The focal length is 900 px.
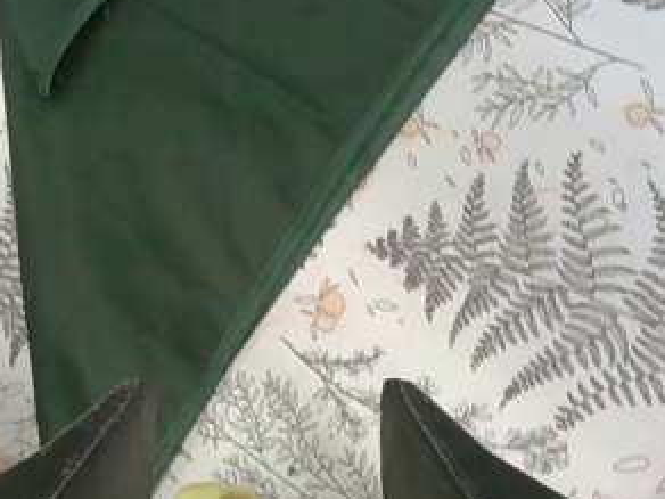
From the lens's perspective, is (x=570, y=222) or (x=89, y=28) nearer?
(x=570, y=222)

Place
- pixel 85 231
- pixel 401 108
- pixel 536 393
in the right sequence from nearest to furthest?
pixel 536 393 < pixel 401 108 < pixel 85 231

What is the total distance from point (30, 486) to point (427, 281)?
276 mm

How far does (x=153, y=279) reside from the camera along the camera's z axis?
1.276 ft

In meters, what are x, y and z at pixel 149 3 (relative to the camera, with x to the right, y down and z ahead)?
(-0.085, -0.113, 0.413)

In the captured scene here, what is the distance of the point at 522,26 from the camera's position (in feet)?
1.21

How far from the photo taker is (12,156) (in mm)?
417

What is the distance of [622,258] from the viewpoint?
0.34 m

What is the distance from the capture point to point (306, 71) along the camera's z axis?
38.7cm

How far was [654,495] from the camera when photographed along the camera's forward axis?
1.071 feet

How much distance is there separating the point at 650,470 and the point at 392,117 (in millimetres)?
168

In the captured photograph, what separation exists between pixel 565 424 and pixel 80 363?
0.20 meters

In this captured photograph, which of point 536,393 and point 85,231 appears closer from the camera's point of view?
point 536,393

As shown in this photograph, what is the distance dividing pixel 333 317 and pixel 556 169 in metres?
0.11

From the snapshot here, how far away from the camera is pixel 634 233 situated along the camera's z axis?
13.56 inches

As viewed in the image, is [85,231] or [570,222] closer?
[570,222]

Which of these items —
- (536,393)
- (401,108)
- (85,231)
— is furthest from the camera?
(85,231)

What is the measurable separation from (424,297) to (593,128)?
0.09 metres

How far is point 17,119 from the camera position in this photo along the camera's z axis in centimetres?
42.0

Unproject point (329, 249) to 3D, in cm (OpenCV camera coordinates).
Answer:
(-0.2, 0.0, 37.4)

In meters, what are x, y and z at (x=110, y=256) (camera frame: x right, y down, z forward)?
(-0.100, 0.003, 0.396)

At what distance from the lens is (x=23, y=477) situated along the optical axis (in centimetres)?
9.8

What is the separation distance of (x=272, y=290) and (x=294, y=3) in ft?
0.41
